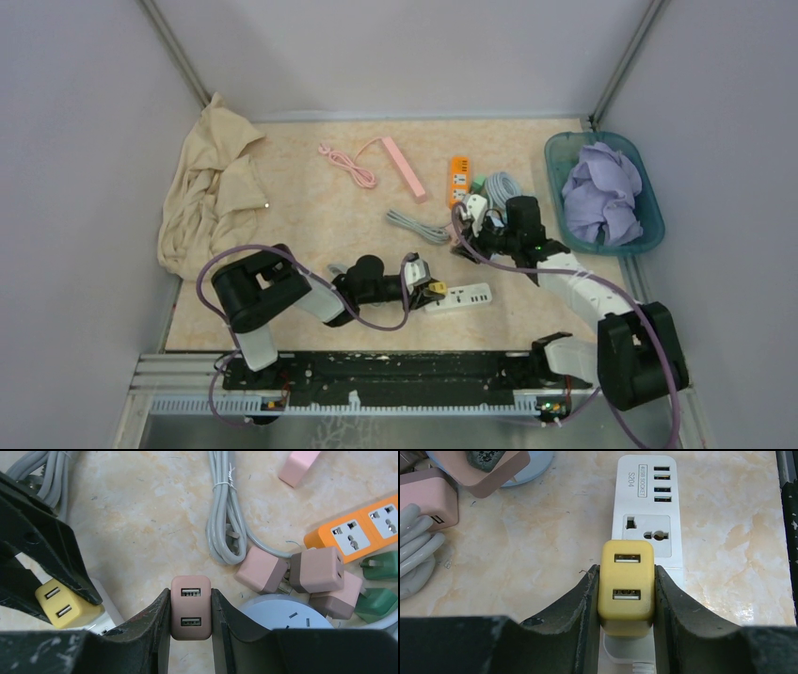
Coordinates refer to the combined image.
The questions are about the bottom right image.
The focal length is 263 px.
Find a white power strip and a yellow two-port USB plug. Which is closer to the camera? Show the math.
White power strip: at (651, 514), depth ~ 19.1 cm
Yellow two-port USB plug: at (626, 586), depth ~ 11.6 cm
Depths: 11.6 < 19.1
Closer: yellow two-port USB plug
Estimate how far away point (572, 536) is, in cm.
21.5
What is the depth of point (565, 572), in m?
0.200
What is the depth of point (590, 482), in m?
0.243
